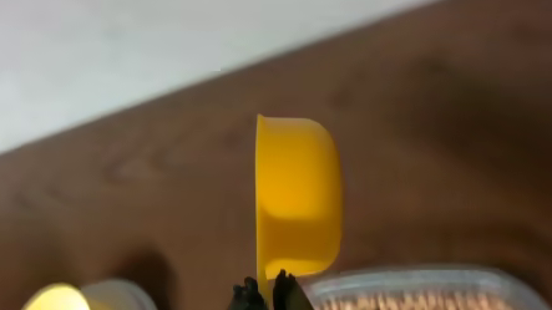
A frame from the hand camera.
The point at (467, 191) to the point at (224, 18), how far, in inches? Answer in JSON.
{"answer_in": 11.9}

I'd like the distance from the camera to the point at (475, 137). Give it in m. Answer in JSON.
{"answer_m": 0.349}

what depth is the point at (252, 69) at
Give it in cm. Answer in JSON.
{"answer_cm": 50.8}

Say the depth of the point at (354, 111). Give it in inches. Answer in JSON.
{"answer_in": 16.3}

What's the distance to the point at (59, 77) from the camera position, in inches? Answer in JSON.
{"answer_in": 20.9}

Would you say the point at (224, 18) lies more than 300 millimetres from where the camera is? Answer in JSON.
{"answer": true}

